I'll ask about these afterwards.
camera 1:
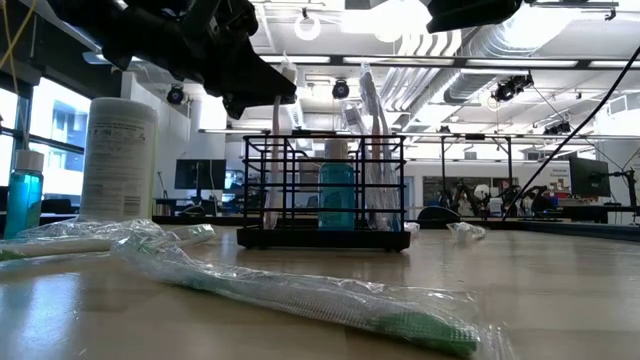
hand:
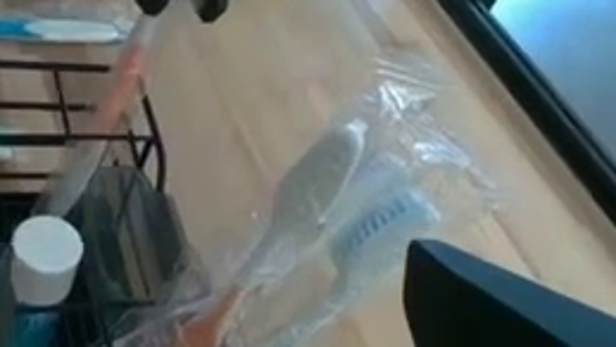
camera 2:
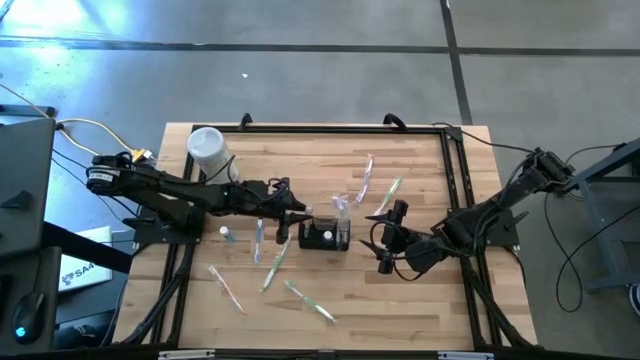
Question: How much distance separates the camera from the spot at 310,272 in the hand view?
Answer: The range from the camera to the spot at 310,272 in the hand view is 8.2 inches.

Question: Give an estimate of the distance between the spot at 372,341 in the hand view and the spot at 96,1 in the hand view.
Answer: The straight-line distance between the spot at 372,341 in the hand view and the spot at 96,1 in the hand view is 10.9 inches.

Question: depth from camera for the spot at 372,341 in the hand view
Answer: The depth at the spot at 372,341 in the hand view is 16.0 inches.

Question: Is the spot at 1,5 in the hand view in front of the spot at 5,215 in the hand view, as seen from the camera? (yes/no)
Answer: No.

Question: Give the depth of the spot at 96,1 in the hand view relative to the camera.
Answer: As far as I can tell, the spot at 96,1 in the hand view is 19.5 inches from the camera.

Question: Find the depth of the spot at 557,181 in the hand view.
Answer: From where the picture was taken, the spot at 557,181 in the hand view is about 22.5 inches away.

